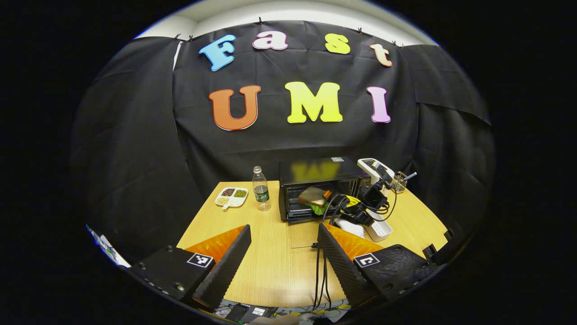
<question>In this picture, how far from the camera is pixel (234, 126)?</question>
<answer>75.4 cm</answer>
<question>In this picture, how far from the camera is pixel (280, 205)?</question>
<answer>47.0 cm</answer>
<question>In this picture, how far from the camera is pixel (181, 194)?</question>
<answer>72.3 cm</answer>
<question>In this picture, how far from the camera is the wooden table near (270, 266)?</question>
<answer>32.3 cm</answer>
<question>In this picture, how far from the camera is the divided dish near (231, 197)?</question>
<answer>64.3 cm</answer>
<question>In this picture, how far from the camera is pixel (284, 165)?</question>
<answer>57.6 cm</answer>
